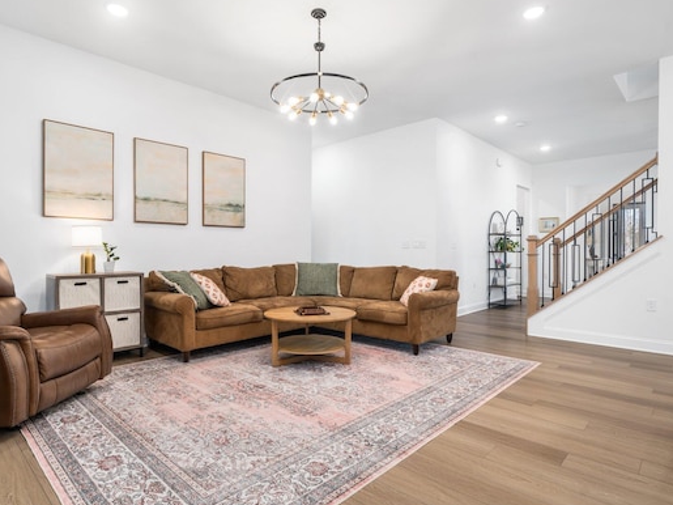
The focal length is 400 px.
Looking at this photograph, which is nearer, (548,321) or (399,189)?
(548,321)

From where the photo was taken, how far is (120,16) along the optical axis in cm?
326

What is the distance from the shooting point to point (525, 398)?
9.48 ft

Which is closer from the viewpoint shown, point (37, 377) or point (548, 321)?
point (37, 377)

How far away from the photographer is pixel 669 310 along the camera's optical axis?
13.6 ft

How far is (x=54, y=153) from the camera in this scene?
11.9ft

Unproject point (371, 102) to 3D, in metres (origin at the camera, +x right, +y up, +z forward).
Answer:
(0.46, 1.99, 5.31)

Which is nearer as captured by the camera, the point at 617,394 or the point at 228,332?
the point at 617,394

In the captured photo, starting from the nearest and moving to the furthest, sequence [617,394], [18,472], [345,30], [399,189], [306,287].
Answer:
[18,472] < [617,394] < [345,30] < [306,287] < [399,189]

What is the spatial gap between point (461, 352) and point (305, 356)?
5.30 feet

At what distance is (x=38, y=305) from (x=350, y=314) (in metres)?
2.89

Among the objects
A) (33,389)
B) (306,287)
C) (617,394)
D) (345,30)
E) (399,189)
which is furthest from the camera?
(399,189)

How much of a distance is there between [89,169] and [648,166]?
5.84 meters

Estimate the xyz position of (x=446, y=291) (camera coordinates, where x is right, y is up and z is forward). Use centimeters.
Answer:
(120, -42, 442)

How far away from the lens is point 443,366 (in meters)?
3.61

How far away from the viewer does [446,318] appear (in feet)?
14.4

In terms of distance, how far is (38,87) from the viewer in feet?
11.6

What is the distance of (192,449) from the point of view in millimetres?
2082

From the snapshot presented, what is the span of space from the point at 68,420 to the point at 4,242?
6.30 feet

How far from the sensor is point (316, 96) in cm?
324

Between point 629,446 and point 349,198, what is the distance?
5.43 m

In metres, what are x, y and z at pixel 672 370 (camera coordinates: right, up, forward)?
(2.92, -1.03, 3.58)

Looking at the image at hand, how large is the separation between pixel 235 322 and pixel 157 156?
2.08 m
